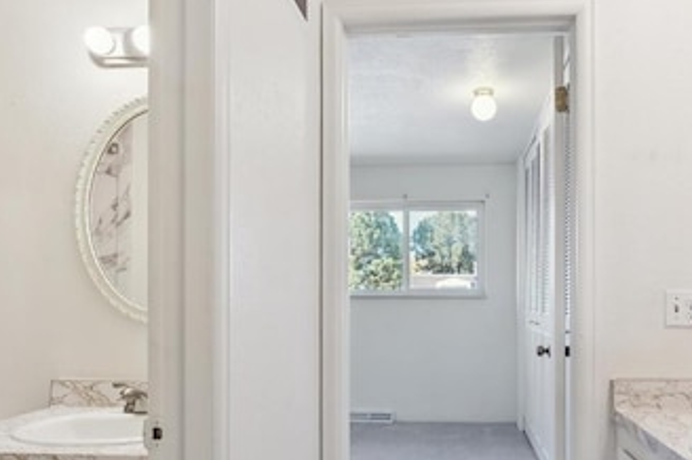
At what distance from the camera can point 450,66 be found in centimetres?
320

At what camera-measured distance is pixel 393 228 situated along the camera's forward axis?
210 inches

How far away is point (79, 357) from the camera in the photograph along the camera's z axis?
6.46ft

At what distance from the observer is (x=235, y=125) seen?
48.4 inches

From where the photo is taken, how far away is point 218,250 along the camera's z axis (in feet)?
3.67

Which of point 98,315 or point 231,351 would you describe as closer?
point 231,351

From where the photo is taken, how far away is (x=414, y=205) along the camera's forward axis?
5.24 m

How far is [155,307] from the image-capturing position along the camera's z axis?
3.64 ft

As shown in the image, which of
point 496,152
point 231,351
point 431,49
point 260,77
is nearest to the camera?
point 231,351

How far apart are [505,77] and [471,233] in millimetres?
2071

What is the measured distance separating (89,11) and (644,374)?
85.3 inches

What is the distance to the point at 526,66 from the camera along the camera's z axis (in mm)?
3156

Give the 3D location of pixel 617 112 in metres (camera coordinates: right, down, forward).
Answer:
(0.88, -0.38, 1.78)

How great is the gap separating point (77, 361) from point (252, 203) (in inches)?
42.3

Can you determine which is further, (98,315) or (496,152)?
(496,152)

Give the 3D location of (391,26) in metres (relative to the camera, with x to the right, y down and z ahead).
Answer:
(0.17, -0.66, 1.98)

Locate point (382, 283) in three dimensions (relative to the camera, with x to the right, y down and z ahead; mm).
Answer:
(374, 521, 5269)

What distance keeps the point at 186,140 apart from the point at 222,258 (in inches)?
9.1

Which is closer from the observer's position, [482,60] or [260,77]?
[260,77]

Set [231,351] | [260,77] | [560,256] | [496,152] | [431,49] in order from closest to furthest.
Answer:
[231,351]
[260,77]
[560,256]
[431,49]
[496,152]

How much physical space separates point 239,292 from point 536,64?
2540mm

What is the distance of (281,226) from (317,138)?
0.50m

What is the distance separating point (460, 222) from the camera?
518 centimetres
